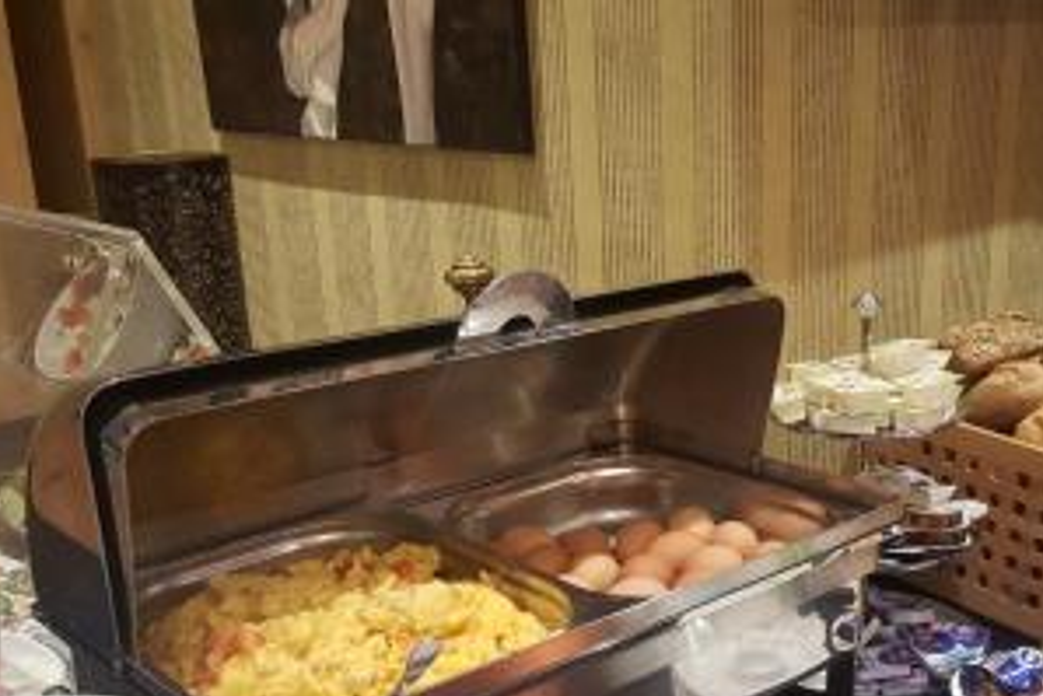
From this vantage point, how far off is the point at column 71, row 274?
161.1 centimetres.
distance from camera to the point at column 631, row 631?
110.0 centimetres.
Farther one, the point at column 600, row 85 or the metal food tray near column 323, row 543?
The point at column 600, row 85.
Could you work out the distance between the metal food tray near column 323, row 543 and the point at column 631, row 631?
34.3 centimetres.
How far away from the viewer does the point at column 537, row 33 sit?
160.3 centimetres.
